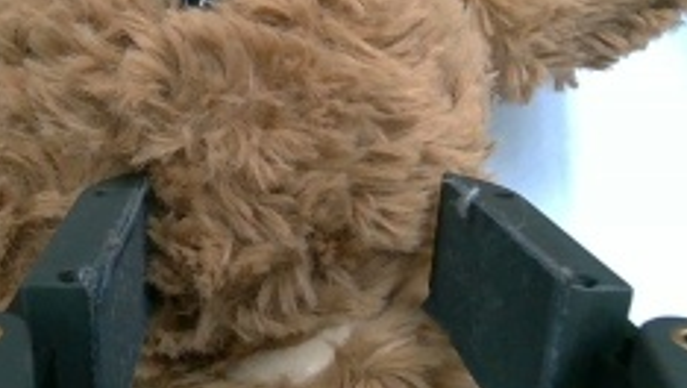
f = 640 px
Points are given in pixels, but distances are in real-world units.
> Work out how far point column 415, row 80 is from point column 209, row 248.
4.2 centimetres
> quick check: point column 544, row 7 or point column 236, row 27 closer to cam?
point column 236, row 27
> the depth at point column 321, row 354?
9.7 centimetres
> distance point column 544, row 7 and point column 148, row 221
11.0 centimetres
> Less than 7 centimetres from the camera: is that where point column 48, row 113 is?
no
